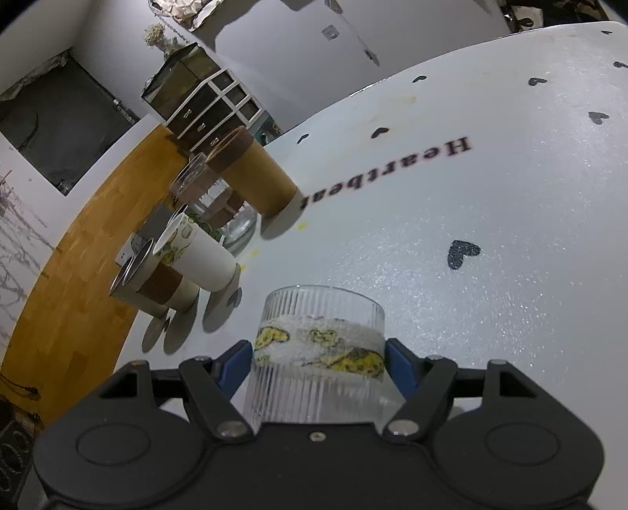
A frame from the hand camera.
distance from camera to point (289,101)?
Answer:
116.3 cm
Is point (335,109) nearer to the camera than point (326,75), or the other way round?
Answer:
Point (335,109)
Measure how much further back point (120,188) is relative to point (305,49).
Answer:
18.5 cm
Report the depth value at point (147,108).
Answer:
123.0 cm
If you stretched a string from point (305,49) straight to point (120,188), how long would it be?
Answer:
105.1 cm
